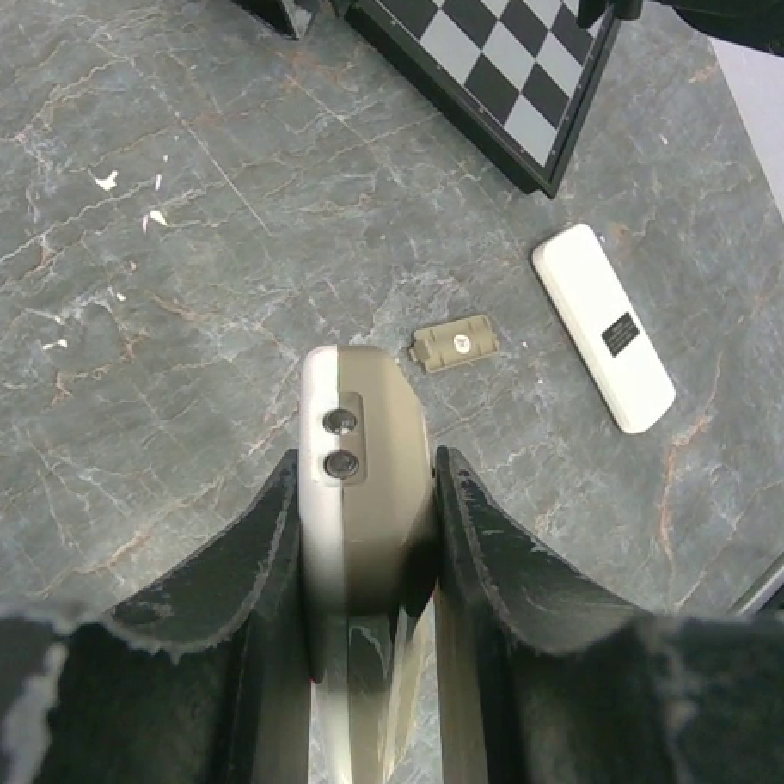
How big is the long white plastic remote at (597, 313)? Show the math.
Physical size ≈ 13.4 cm
Edge pixels: (557, 236), (654, 422)
Size in the image = √((654 − 557)² + (422 − 236)²) = 210 px
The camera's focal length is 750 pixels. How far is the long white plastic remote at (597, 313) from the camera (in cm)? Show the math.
Distance from the camera = focal length × physical size / size in the image = 750 × 13.4 / 210 = 47.9 cm
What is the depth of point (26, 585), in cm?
26.5
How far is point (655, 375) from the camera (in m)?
0.482
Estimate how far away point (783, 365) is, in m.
0.618
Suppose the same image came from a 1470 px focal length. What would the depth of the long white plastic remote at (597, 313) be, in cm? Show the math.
Distance from the camera = focal length × physical size / size in the image = 1470 × 13.4 / 210 = 93.8 cm
